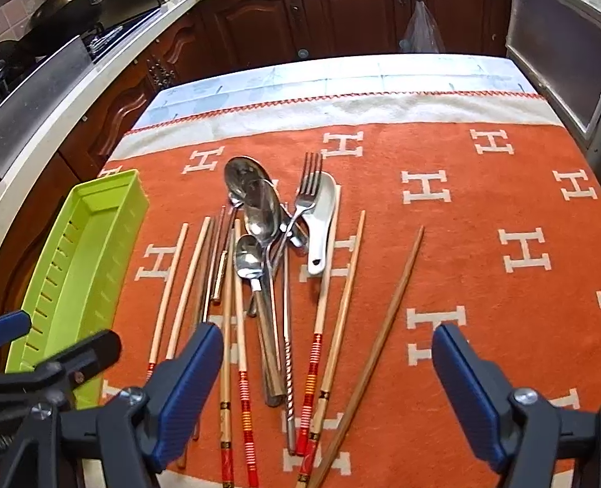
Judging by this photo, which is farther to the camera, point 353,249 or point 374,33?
point 374,33

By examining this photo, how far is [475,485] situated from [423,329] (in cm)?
12.5

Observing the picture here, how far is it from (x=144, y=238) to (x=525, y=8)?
120.6 centimetres

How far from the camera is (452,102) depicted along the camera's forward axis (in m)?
0.385

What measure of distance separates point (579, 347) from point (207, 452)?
0.297 metres

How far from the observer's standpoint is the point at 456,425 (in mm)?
189

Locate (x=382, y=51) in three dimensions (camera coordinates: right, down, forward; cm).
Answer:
(28.5, -69.3, 105.5)

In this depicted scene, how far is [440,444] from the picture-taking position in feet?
0.605

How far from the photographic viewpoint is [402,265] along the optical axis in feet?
0.889

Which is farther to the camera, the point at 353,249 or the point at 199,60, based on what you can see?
the point at 199,60

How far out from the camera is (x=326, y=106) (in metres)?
0.424

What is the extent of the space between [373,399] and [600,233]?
0.270 metres

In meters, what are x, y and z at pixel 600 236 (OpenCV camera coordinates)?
(0.289, -0.005, 0.234)

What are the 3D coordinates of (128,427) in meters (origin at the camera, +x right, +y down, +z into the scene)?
(-0.043, 0.045, 0.067)

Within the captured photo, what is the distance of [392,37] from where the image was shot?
3.305ft

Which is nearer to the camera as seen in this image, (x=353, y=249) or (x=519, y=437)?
(x=519, y=437)

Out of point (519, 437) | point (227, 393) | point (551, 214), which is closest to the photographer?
point (519, 437)

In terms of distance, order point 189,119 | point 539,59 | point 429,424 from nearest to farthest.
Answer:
point 429,424, point 189,119, point 539,59

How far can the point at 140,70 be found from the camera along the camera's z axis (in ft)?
2.246

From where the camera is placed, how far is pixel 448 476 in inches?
6.68

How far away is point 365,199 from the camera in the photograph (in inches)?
12.55

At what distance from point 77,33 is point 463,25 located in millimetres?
1244

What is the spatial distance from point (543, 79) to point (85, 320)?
1.174m
